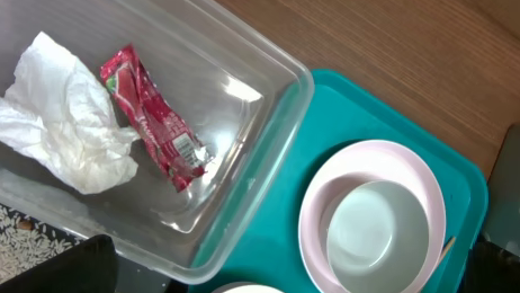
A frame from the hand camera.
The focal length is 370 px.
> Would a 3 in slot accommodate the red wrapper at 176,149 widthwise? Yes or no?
yes
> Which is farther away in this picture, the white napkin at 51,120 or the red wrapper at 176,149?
Between the white napkin at 51,120 and the red wrapper at 176,149, the greater distance from the camera belongs to the red wrapper.
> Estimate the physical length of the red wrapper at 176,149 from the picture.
The longest side of the red wrapper at 176,149 is approximately 5.0 in.
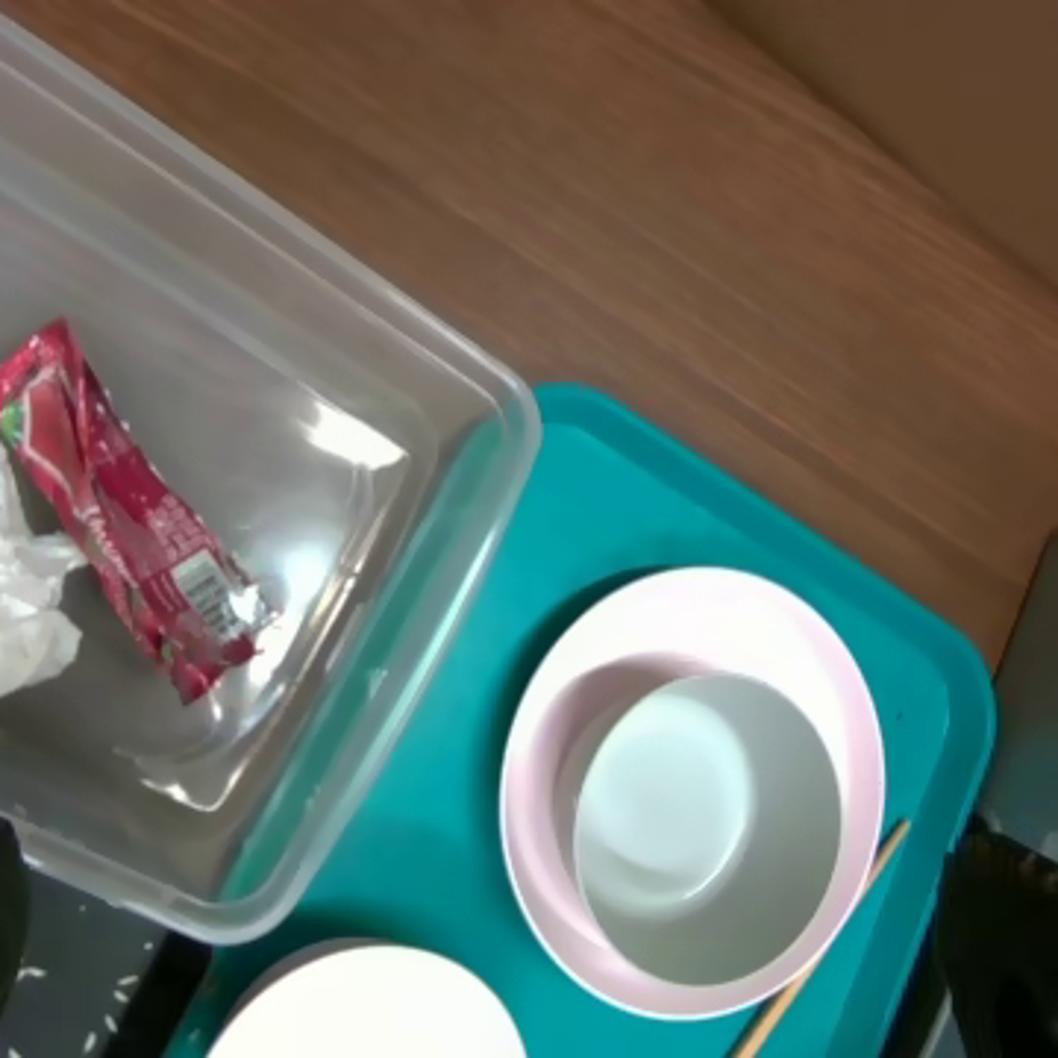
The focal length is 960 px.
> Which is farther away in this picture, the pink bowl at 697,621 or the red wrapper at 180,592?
Between the pink bowl at 697,621 and the red wrapper at 180,592, the greater distance from the camera belongs to the pink bowl.
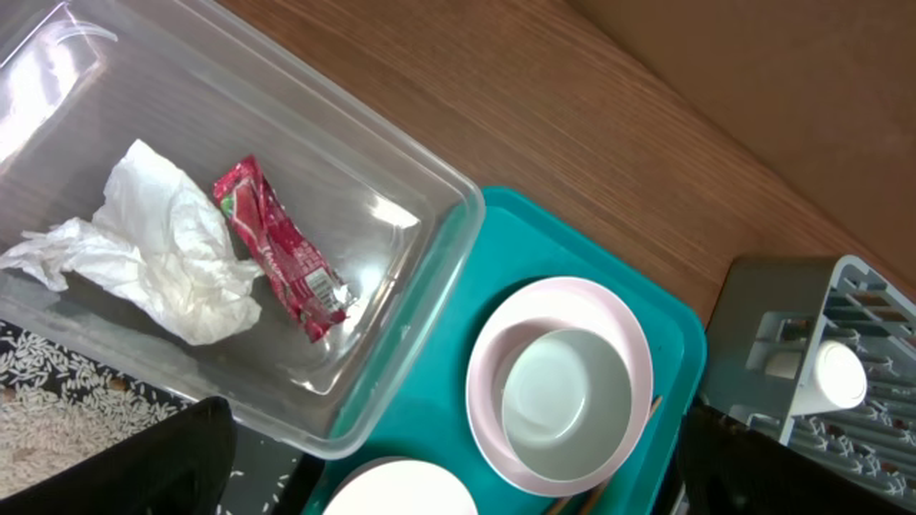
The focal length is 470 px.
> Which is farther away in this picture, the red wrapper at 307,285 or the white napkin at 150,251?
Between the red wrapper at 307,285 and the white napkin at 150,251, the greater distance from the camera belongs to the red wrapper.
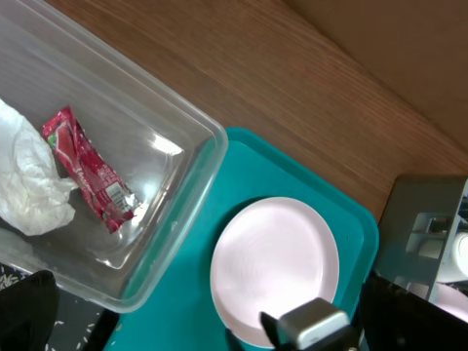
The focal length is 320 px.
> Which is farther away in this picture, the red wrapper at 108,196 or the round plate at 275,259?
Between the red wrapper at 108,196 and the round plate at 275,259, the greater distance from the camera belongs to the round plate.
